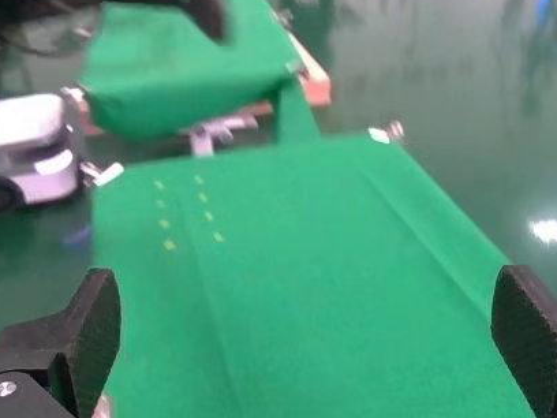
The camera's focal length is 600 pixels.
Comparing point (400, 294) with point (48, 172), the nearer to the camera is point (400, 294).
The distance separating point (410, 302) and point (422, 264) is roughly 8.3 cm.
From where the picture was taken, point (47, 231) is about 177.7 cm away.
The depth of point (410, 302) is 76.3 cm.
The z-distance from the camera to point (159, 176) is 106.8 cm.
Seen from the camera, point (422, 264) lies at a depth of 82.7 cm.
